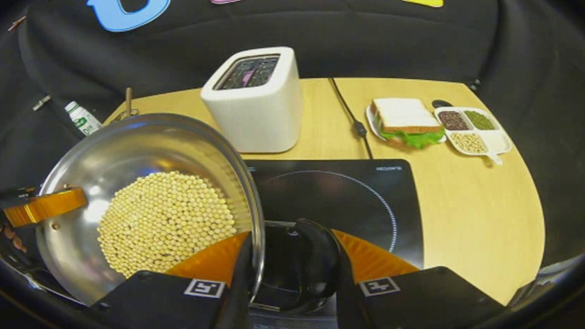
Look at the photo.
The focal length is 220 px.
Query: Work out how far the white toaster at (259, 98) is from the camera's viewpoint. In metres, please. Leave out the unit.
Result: 0.245
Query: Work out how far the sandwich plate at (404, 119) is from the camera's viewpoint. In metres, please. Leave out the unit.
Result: 0.310
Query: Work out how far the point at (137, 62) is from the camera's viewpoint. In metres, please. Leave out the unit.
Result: 0.516
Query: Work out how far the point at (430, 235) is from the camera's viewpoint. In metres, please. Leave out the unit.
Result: 0.221
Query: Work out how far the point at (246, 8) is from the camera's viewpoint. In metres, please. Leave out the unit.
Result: 0.389
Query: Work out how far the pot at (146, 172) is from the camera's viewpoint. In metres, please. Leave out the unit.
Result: 0.207
